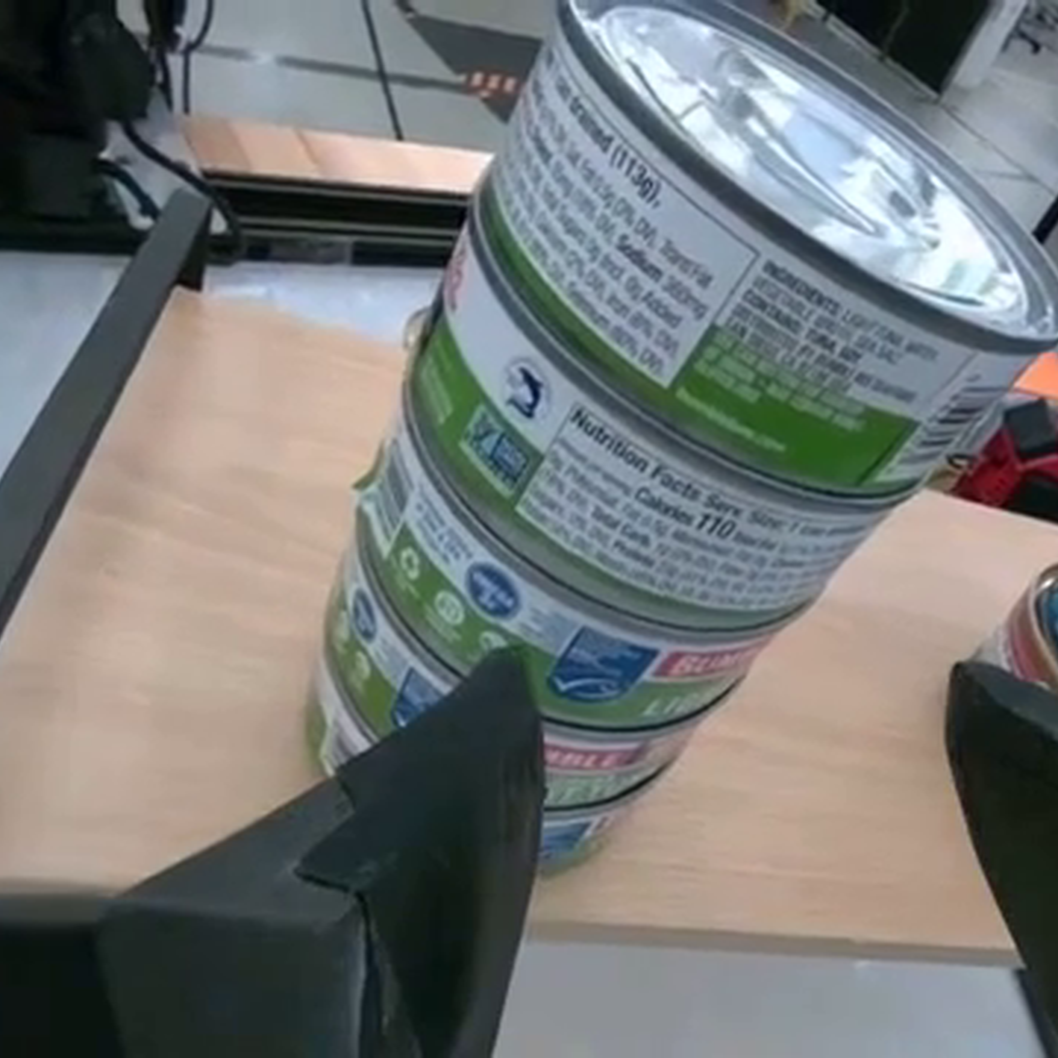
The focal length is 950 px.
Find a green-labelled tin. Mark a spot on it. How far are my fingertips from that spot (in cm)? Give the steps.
Where the fingertips would meet: at (766, 695), depth ≈ 10.9 cm
Green-labelled tin: at (633, 674), depth ≈ 15.4 cm
Ahead = object depth - fingertip depth = 15.4 - 10.9 = 4.5 cm
Right of the fingertips ≈ -1.7 cm
Down from the fingertips ≈ 0.4 cm
Straight-line distance = sqrt(ahead^2 + right^2 + down^2) = sqrt(4.5^2 + (-1.7)^2 + 0.4^2) = 4.8 cm
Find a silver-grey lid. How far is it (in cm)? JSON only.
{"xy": [821, 157], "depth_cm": 12.7}
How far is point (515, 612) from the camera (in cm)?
14.7
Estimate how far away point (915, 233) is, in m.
0.126
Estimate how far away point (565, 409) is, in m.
0.126
